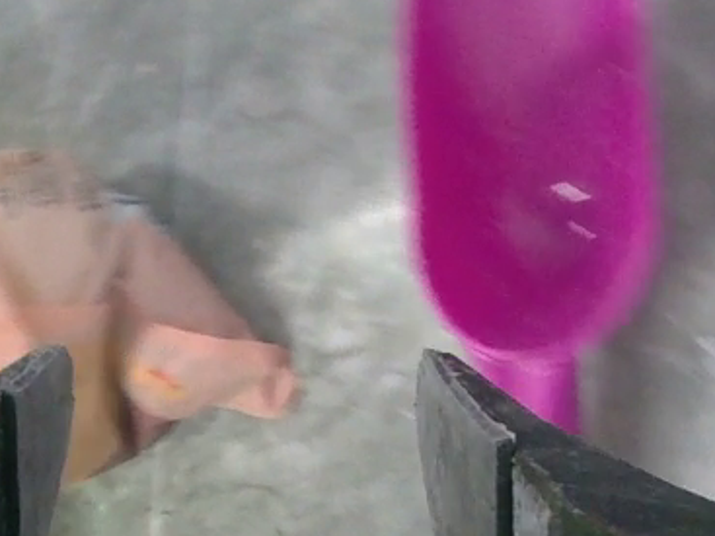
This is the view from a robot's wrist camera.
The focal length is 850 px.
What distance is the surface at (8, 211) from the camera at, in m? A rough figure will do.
0.29 m
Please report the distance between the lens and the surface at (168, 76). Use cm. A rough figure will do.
35 cm
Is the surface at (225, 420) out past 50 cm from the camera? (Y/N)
N
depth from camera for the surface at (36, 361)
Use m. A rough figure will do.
0.14 m
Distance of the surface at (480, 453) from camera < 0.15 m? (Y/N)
Y
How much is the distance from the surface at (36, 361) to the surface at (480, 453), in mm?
75 mm
